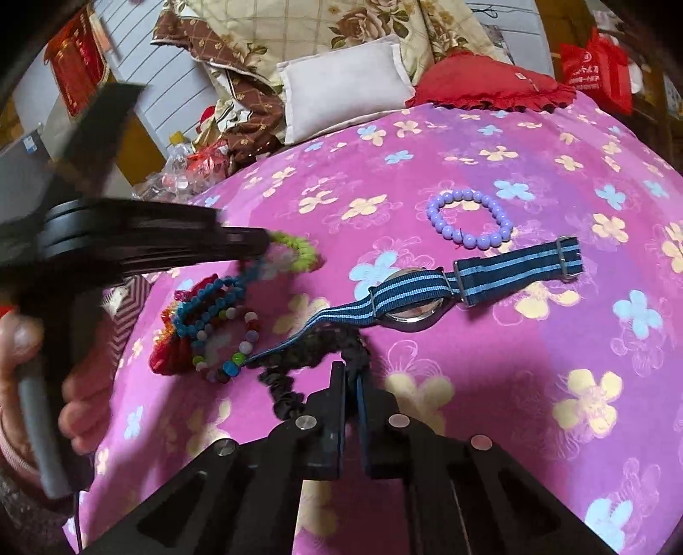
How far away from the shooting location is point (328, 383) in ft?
0.460

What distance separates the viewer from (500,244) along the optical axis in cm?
15.4

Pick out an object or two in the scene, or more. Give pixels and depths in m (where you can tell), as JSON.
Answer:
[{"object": "watch", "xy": [410, 314], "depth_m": 0.139}, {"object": "red pouch", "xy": [170, 354], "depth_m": 0.192}, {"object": "lilac bead bracelet", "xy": [468, 218]}, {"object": "black scrunchie", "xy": [311, 346], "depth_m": 0.147}]

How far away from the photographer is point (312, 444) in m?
0.074

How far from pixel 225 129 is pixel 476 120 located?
78.0 cm

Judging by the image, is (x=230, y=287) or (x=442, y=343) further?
(x=230, y=287)

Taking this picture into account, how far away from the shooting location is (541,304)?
118 mm

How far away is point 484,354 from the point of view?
0.117 m

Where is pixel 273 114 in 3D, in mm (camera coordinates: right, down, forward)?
(-225, -602, 661)

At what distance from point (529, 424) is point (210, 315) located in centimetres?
23.5

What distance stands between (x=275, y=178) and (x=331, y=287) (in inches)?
12.21

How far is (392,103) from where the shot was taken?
56.4 centimetres

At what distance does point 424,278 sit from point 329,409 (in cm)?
8.9

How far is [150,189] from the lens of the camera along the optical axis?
0.707 meters

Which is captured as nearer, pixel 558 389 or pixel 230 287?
pixel 558 389

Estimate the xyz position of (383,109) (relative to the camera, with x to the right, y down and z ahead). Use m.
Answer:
(0.110, -0.534, 0.581)

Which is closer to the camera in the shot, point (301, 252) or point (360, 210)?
point (301, 252)

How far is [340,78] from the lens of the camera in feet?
1.889
